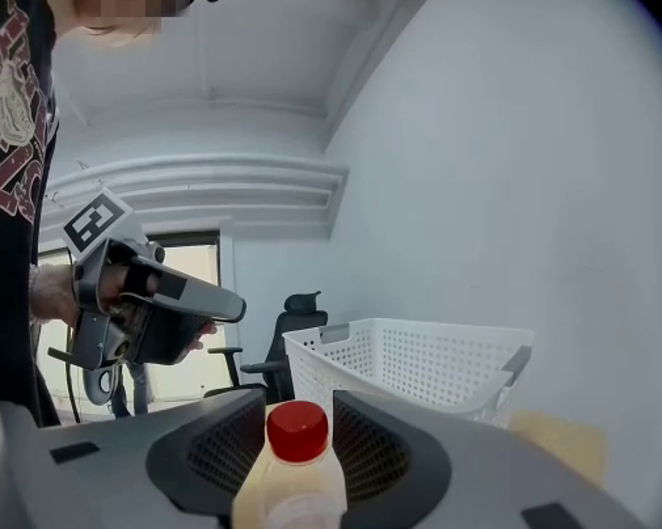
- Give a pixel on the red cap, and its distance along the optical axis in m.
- (298,432), 0.08 metres
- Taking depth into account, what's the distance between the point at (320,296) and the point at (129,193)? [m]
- 1.93 metres
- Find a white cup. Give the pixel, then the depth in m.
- I can't find the white cup in this picture.
